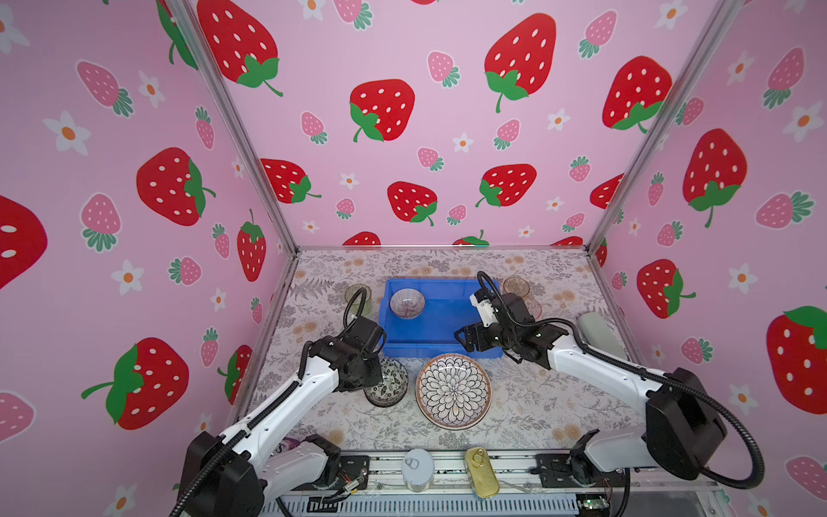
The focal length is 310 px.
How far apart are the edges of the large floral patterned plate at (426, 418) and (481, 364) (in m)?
0.21
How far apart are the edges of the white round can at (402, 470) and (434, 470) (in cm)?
7.2
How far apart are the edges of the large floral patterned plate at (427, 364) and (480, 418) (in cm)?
19.7
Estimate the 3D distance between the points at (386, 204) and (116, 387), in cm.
83.5
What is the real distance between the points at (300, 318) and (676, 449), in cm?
98.2
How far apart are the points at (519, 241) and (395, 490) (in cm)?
93.8
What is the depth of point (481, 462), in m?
0.73
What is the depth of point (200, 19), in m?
0.72
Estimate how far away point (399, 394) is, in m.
0.83
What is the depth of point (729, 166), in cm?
70.4
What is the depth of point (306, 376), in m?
0.52
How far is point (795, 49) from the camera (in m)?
0.57
